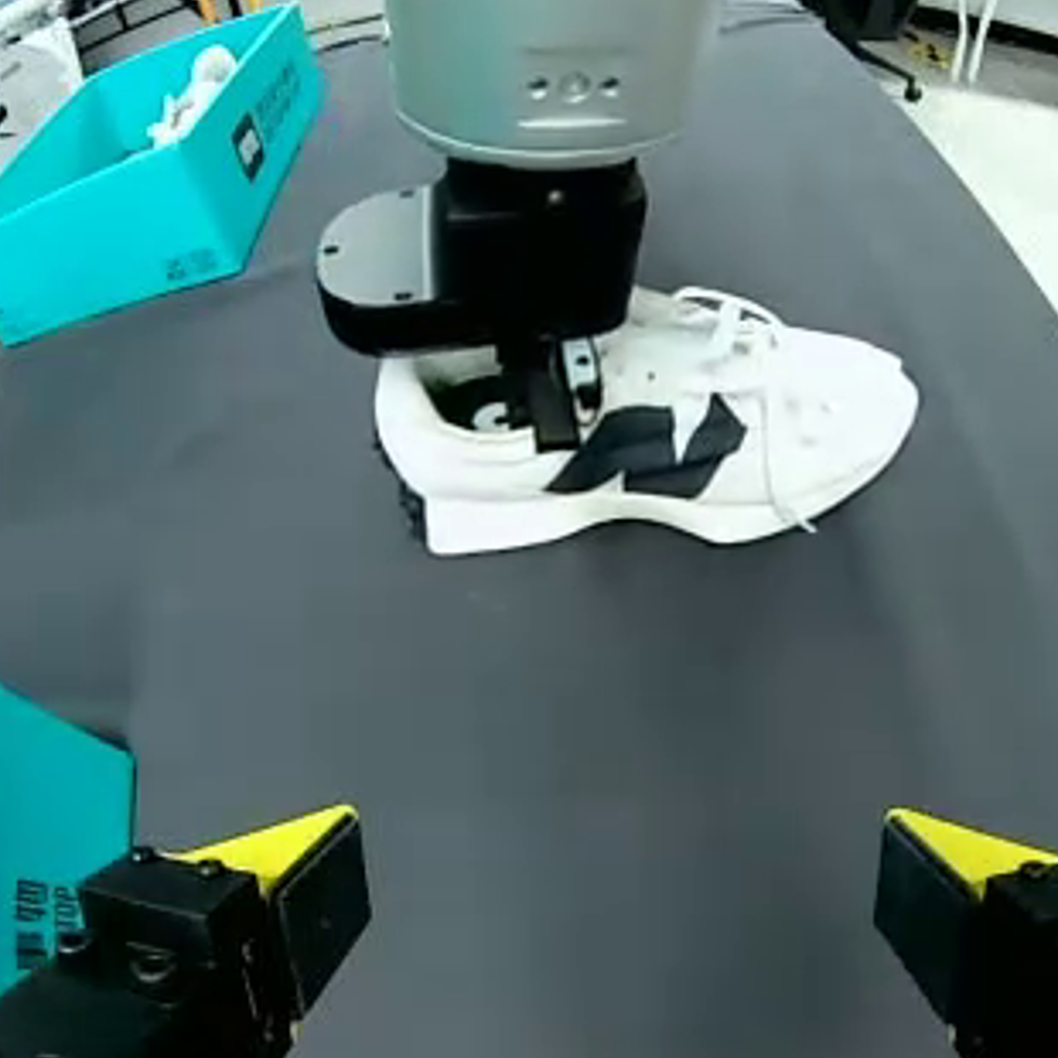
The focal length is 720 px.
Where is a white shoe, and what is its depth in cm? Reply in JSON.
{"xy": [742, 428], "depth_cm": 34.5}
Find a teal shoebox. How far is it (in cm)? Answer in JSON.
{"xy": [97, 223], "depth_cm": 42.6}
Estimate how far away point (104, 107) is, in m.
0.593
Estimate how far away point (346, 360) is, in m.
0.457
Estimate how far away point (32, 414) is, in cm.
45.0
